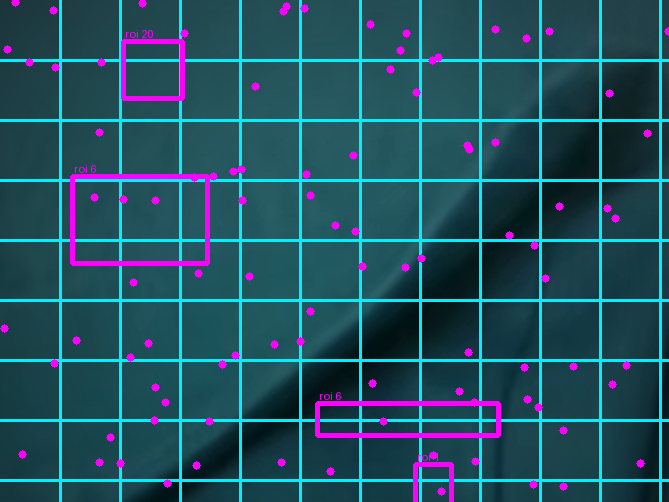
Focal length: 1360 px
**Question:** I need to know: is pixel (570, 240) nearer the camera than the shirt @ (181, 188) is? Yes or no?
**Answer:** Yes.

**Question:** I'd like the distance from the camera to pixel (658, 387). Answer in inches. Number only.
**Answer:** 11.2

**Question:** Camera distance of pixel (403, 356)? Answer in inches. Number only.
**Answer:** 12.2

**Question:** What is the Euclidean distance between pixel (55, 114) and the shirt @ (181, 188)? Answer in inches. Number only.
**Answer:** 3.1

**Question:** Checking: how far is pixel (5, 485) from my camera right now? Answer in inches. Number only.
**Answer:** 13.3

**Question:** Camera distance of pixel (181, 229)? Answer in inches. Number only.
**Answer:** 14.8

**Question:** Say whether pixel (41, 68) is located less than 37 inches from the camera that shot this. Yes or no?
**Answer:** Yes.

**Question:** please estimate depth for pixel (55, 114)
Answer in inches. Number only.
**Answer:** 17.5

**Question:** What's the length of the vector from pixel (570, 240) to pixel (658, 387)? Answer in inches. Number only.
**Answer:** 1.7

